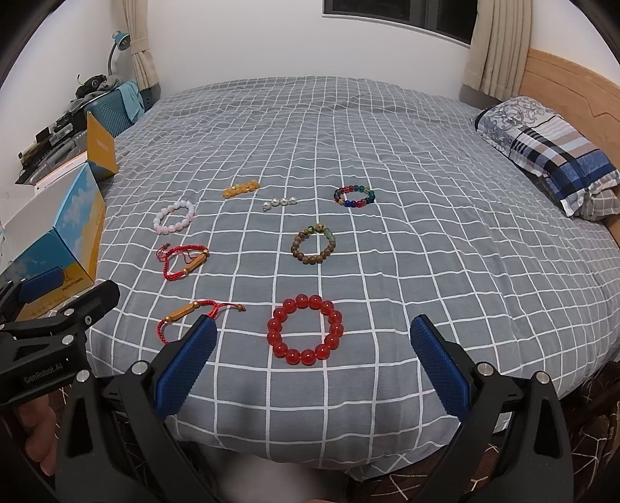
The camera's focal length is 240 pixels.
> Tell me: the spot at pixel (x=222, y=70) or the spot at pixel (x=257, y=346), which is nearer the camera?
spot at pixel (x=257, y=346)
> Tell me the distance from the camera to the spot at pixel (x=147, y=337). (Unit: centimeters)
20
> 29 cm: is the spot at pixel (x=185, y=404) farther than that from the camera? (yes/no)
no
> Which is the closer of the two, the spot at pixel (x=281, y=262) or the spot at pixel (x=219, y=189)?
spot at pixel (x=281, y=262)
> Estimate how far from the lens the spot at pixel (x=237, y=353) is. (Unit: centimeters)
20
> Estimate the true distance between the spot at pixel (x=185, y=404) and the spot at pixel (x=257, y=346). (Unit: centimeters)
10
